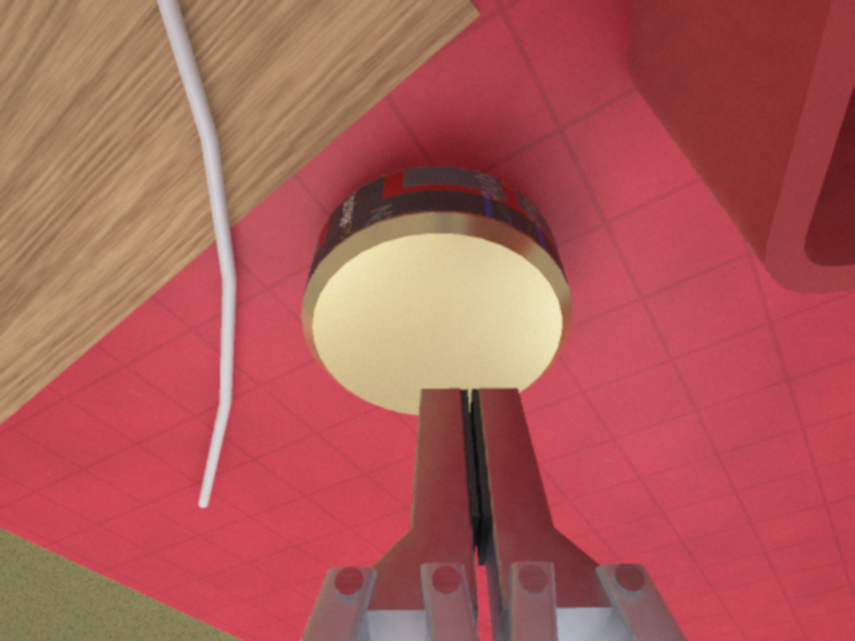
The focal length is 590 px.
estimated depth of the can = 171 mm.
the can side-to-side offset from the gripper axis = 6 mm to the left.
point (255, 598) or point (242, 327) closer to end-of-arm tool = Point (242, 327).
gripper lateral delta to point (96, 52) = 97 mm to the left.
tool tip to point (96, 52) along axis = 81 mm.
